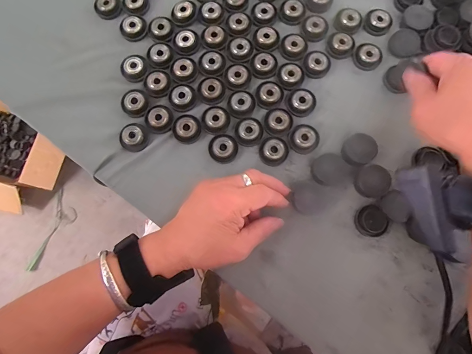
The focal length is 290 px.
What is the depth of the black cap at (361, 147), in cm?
31.1
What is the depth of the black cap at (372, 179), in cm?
29.9
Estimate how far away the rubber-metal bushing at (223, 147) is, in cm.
31.1
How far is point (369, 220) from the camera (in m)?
0.29
